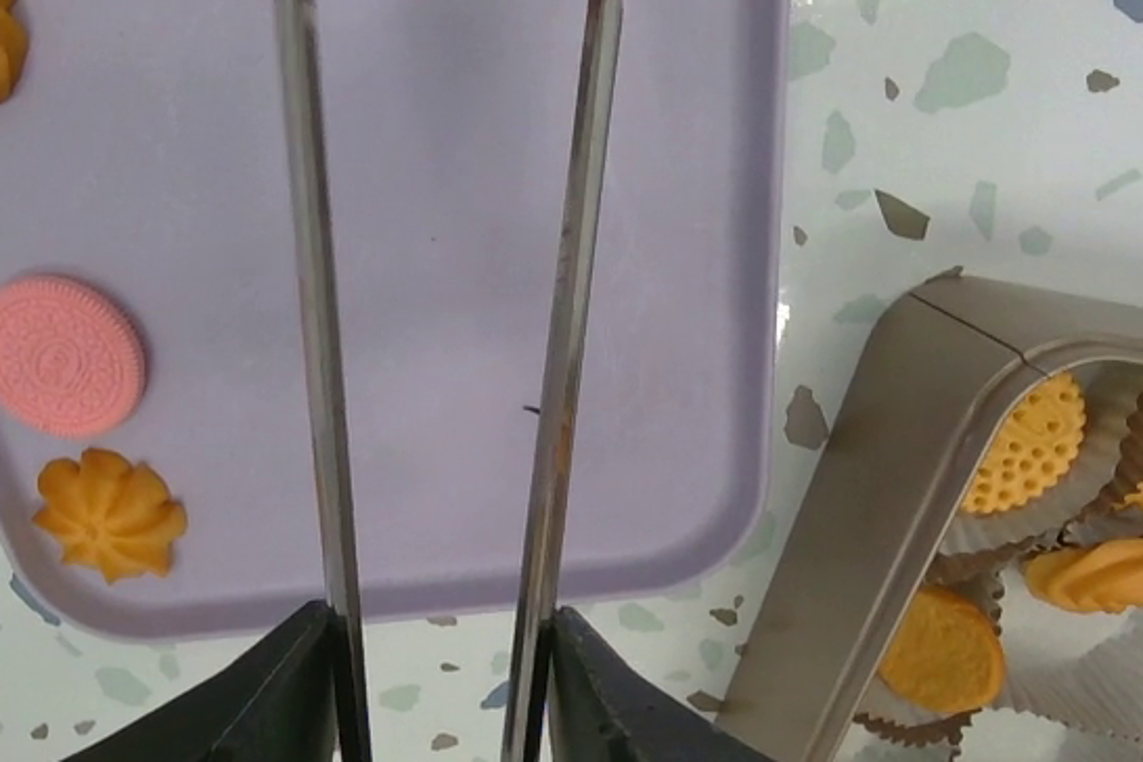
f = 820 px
To head to the pink round, should the lilac tray at column 126, row 174 move down or up in the image?

down

If the robot picked up the pink round, which way would it have to carry it in the image to reach the orange flower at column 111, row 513, down or up?

down

To sit in the horizontal centre of the image, should the pink round move right or left?

right

Right or left: which way would the lilac tray at column 126, row 174 need to move to be horizontally centred in the frame?

right

In which horizontal direction must the orange flower be translated to be centred in the frame?

right

Is the orange flower too wide for gripper fingers that max out at 2cm? Return a boolean.

true

